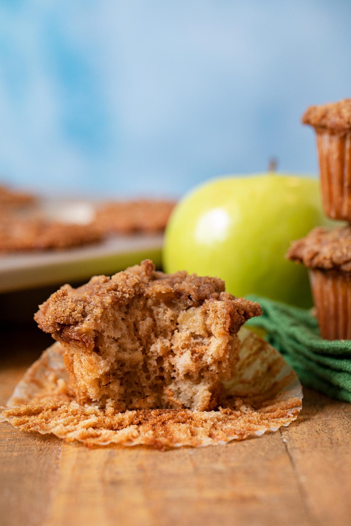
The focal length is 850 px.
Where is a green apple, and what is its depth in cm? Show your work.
Position in the image: (246, 234)
Opposite edges: (165, 239), (327, 221)
Apparent size = √((327 - 165)² + (239 - 221)²) = 163 px
Real size ≈ 7.5 cm
Distance = focal length × real size / apparent size = 850 × 7.5 / 163 = 39.1 cm
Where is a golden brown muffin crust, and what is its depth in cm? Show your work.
Position in the image: (148, 337)
Opposite edges: (39, 326), (238, 342)
Apparent size = √((238 - 39)² + (342 - 326)²) = 200 px
Real size ≈ 6.8 cm
Distance = focal length × real size / apparent size = 850 × 6.8 / 200 = 28.9 cm
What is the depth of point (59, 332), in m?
0.284
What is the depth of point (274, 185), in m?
0.403
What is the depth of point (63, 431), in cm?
27.3
